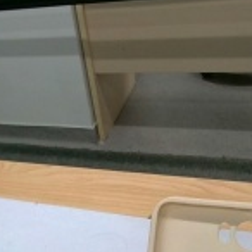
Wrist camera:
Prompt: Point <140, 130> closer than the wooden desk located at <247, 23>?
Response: Nope.

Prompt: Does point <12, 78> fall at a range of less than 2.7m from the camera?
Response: Yep.

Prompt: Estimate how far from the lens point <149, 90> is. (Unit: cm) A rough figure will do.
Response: The depth is 208cm.

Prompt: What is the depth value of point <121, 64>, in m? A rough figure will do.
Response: It's roughly 1.49m from the lens.

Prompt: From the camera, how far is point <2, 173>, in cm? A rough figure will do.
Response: Depth: 51cm.

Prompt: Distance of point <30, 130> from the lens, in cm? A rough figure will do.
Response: I'd say 175cm.

